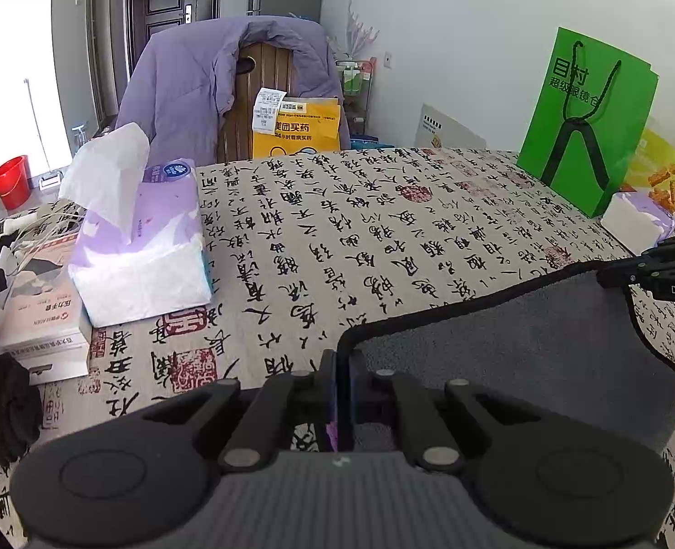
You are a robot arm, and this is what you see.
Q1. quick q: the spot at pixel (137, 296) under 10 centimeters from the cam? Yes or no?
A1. no

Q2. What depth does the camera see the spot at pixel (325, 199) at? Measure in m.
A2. 0.368 meters

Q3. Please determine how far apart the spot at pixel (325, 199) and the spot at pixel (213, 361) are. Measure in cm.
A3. 22.1 centimeters

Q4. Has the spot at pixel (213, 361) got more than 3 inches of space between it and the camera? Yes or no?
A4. yes

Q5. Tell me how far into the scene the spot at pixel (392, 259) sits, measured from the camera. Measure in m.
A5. 0.305 meters

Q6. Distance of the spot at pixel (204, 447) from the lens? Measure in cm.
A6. 6.3 centimeters

